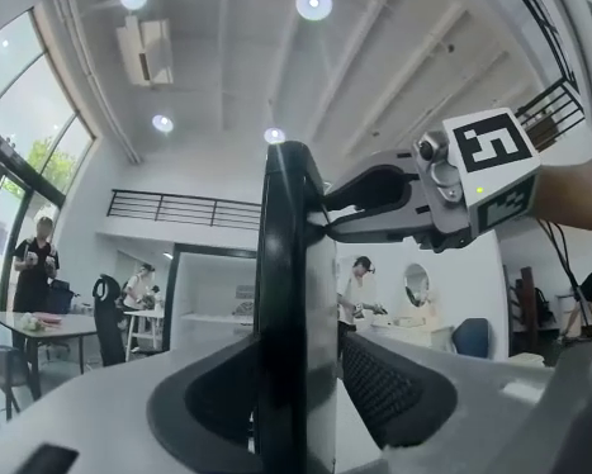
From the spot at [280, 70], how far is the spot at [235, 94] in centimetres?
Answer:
about 146 cm
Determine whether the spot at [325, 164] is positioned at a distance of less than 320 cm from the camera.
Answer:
nope
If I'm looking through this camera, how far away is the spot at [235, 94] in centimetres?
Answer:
about 444 cm
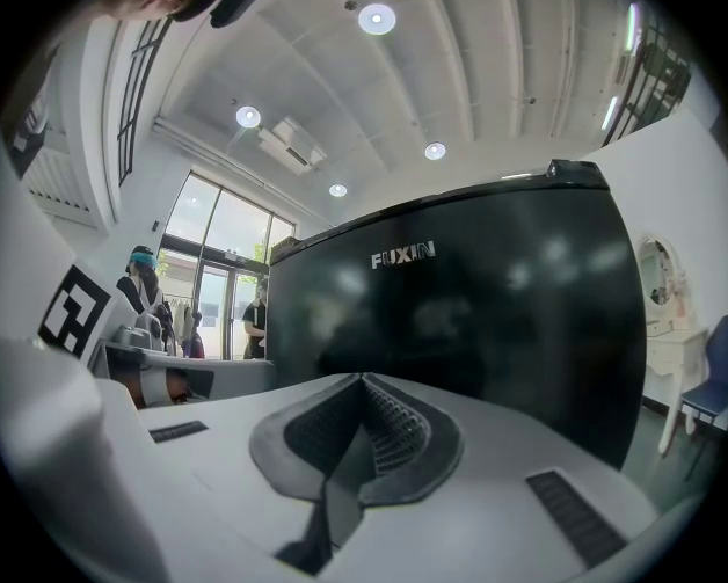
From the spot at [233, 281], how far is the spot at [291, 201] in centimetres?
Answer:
about 297 cm
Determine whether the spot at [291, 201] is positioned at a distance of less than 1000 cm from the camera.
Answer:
yep
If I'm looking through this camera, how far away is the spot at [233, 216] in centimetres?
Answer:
about 383 cm
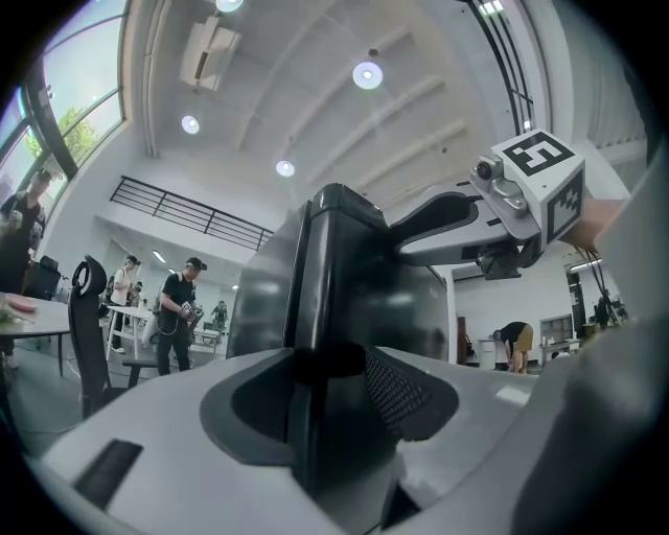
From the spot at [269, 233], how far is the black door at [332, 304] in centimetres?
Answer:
about 521 cm
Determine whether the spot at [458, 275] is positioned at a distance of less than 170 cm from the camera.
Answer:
nope
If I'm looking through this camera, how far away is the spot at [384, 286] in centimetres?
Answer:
about 14 cm
